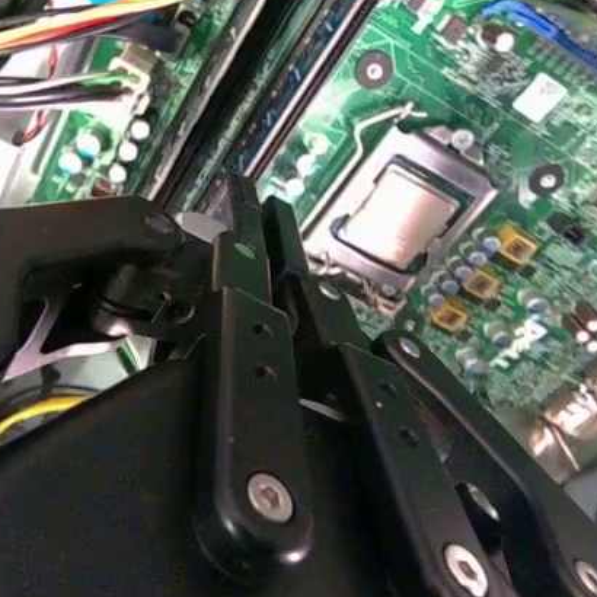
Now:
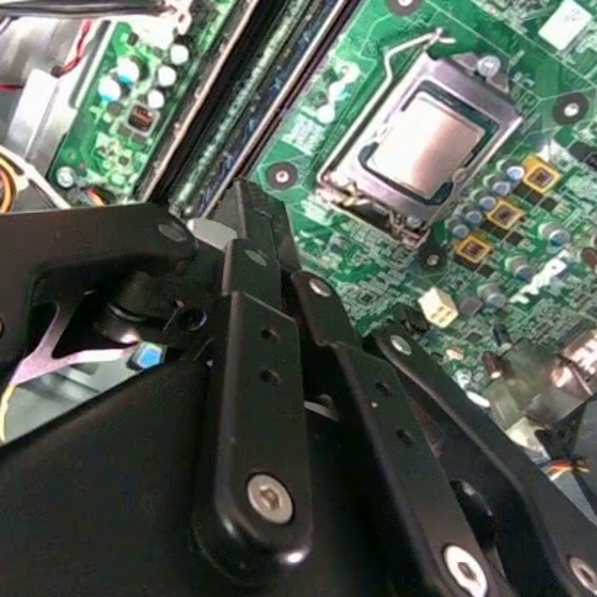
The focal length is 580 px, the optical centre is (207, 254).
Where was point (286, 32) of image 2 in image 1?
[251, 104]
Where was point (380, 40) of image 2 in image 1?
[350, 112]
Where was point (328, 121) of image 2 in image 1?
[298, 193]
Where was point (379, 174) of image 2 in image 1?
[351, 244]
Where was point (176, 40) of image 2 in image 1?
[136, 118]
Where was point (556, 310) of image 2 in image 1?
[538, 374]
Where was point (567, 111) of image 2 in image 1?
[543, 182]
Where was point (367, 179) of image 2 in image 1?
[339, 250]
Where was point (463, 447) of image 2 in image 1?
on the gripper
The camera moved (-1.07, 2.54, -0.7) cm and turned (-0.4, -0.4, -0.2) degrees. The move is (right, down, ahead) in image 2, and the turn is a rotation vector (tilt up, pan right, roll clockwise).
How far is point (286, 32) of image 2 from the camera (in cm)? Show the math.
Match in image 1: (251, 104)
Lens distortion: small
With the camera's turn undone = (251, 104) rotated by (0.4, 0.4, 0.2) degrees = (256, 100)
Disparity in y = 100 − 32 = 68 px
Pixels from centre = 100 − 254 = -154 px
Depth = (focal length × move down − pixels from centre × move ahead) / disparity = (580 × 2.54 − (-154) × (-0.7)) / 68 = (1473.2 − 107.8) / 68 = 1365.4 / 68 = 20.1 cm
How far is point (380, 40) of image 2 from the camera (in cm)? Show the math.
Match in image 1: (350, 112)
Lens distortion: small
With the camera's turn undone = (350, 112) rotated by (0.4, 0.4, 0.2) degrees = (355, 108)
Disparity in y = 108 − 40 = 68 px
Pixels from centre = 108 − 254 = -146 px
Depth = (focal length × move down − pixels from centre × move ahead) / disparity = (580 × 2.54 − (-146) × (-0.7)) / 68 = (1473.2 − 102.2) / 68 = 1371 / 68 = 20.2 cm
